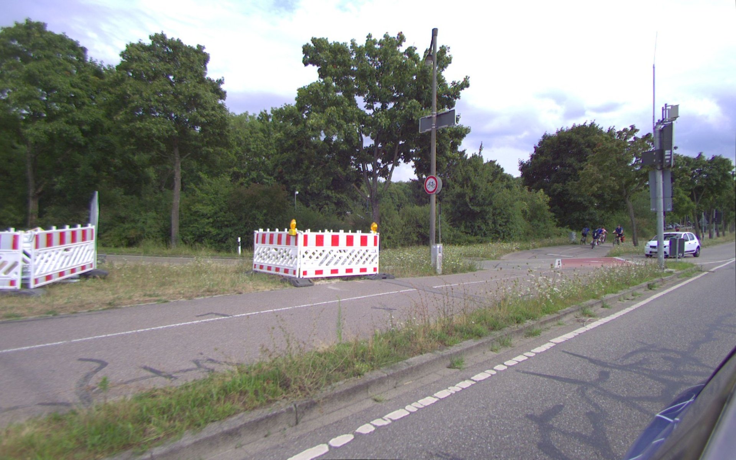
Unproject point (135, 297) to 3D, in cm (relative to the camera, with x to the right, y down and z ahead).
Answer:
(-381, 115, 636)

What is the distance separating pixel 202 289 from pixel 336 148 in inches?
650

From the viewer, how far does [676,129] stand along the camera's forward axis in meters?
12.1

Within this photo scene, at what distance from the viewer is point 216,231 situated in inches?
878

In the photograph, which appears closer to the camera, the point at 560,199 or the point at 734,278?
the point at 734,278

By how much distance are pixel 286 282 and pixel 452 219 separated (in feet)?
74.8

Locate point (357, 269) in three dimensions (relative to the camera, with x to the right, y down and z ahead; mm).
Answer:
(-136, 998, 8938)

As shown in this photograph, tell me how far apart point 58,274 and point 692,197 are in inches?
2147

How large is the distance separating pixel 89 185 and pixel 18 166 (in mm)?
12460

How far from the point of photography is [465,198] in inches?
1076

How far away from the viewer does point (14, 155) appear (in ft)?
101

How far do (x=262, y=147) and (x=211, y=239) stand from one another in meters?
13.6

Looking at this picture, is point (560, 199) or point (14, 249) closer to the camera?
point (14, 249)

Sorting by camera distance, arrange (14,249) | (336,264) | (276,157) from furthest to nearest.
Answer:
1. (276,157)
2. (336,264)
3. (14,249)

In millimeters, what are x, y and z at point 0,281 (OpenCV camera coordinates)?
(-6270, 929, 6585)

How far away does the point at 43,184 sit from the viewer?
25631mm

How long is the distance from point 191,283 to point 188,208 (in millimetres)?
17548

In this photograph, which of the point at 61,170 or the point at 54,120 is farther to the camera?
the point at 61,170

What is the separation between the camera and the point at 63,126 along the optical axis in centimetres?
2302

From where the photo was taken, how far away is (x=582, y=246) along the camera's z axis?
96.9 feet

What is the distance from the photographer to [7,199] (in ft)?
93.4

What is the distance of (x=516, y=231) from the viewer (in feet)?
94.0

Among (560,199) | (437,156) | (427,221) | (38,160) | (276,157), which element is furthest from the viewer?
(560,199)
